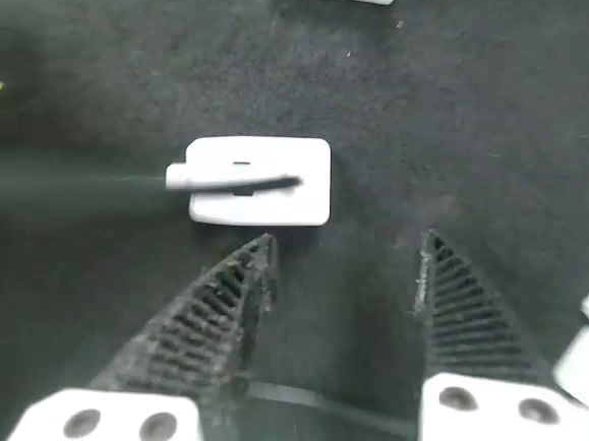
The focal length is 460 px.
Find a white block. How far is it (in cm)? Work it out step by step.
Position in the image: (276, 208)
Edge pixels: (166, 181), (330, 181)
Span in the image = 330 − 166 = 164 px
Real span ≈ 5.8 cm
Depth = focal length × real span / span in the image = 460 × 5.8 / 164 = 16.3 cm
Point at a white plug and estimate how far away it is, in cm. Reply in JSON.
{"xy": [259, 182], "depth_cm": 16.4}
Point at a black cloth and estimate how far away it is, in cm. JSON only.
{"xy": [487, 86], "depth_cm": 19.1}
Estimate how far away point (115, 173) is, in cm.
17.3
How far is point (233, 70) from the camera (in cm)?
17.9
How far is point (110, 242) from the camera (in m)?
0.173
